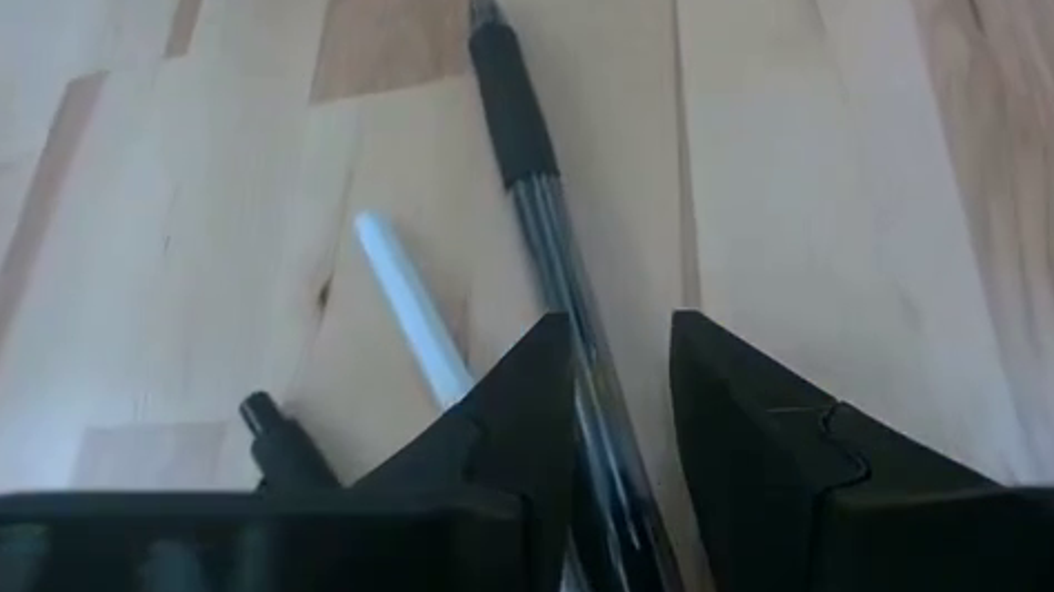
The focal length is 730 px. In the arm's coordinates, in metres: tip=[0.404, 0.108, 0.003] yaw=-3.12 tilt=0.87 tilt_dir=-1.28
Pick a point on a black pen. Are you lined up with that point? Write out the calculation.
Black pen: pixel (619, 528)
Spot straight below the gripper: (643, 364)
Error right in the image ≈ -0.004 m
Error up in the image ≈ -0.027 m
Image right, in the arm's axes = (cos(yaw), sin(yaw)) = (cos(-3.12), sin(-3.12)) = (-1.000, -0.022)
Image up, in the arm's axes = (-sin(yaw), cos(yaw)) = (0.022, -1.000)
Move = error right · image right + error up · image up = -0.004 · (-1.000, -0.022) + (-0.027) · (0.022, -1.000) = (0.003, 0.027) m
Target = tip + move = (0.404, 0.108) + (0.003, 0.027) = (0.407, 0.135) m
Distance to move = √(0.003² + 0.027²) = 0.027 m
Lined up (within 0.02 m)? 0.027 ≥ 0.02, so no
